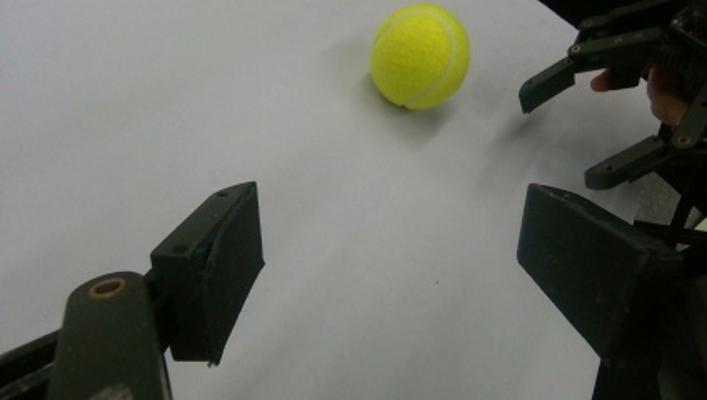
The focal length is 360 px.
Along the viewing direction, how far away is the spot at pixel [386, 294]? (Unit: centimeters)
20 centimeters
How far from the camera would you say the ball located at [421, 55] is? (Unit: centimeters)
22 centimeters
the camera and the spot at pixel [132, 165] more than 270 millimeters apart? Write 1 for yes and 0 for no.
0
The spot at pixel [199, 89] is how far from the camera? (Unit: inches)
9 inches
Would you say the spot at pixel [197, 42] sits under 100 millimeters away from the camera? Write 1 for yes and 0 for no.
0
